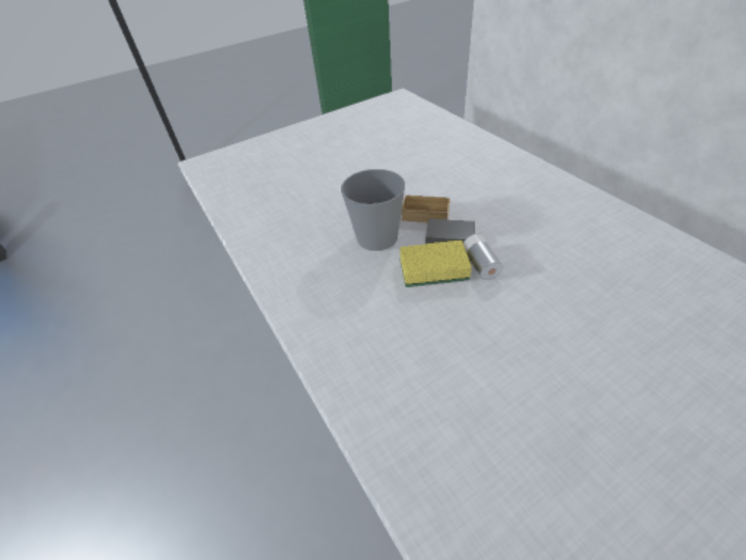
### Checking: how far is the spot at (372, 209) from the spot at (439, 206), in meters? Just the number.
0.17

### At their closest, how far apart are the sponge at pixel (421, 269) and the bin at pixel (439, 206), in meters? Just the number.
0.07

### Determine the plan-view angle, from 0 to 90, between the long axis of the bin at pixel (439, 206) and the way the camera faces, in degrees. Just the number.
73

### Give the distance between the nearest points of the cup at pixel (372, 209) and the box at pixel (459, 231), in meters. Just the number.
0.04

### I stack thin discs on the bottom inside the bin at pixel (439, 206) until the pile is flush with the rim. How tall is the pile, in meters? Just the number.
0.02

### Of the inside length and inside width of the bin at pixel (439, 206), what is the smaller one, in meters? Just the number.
0.04

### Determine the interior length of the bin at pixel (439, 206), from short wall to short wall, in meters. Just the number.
0.07

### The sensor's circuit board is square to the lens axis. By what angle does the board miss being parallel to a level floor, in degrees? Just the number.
44

